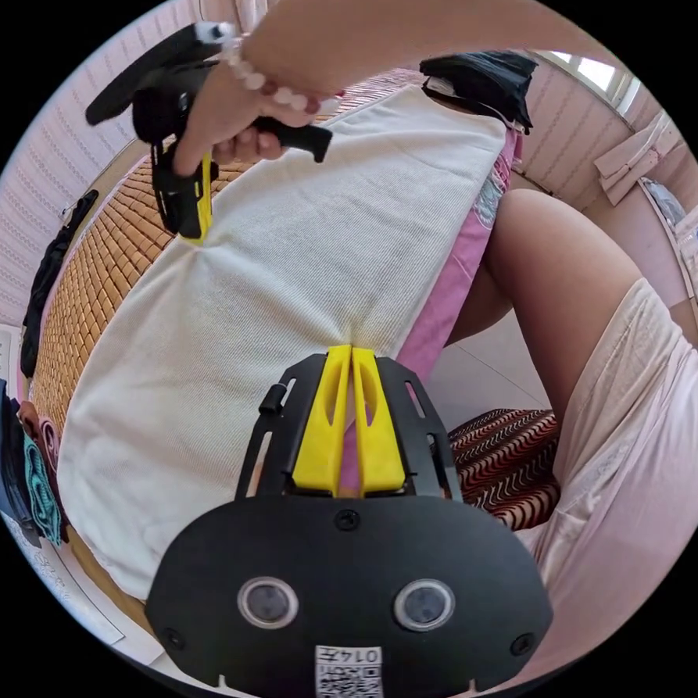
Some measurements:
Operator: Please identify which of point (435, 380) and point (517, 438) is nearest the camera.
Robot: The closer one is point (517, 438).
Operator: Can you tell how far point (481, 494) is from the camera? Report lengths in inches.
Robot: Close to 10 inches.
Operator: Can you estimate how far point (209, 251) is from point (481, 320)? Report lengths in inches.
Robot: Estimated: 18 inches.
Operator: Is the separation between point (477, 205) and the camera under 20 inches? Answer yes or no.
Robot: Yes.
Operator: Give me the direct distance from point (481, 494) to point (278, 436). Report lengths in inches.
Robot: Approximately 13 inches.
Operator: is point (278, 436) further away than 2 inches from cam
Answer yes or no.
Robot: Yes.
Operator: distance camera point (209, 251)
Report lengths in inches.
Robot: Roughly 8 inches.
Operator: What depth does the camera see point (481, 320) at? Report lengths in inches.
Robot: The camera is 15 inches from point (481, 320).
